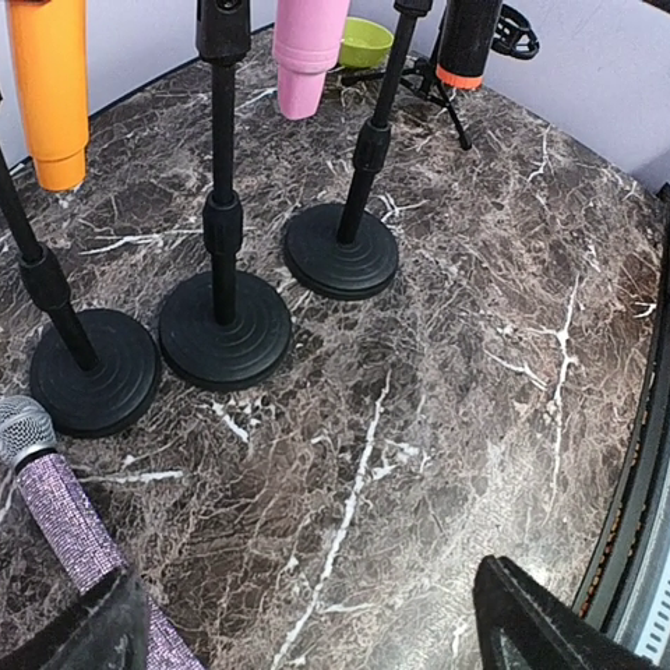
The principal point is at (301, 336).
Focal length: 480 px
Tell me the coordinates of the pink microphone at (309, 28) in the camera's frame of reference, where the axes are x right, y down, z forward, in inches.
(0.1, -5.4, 7.2)

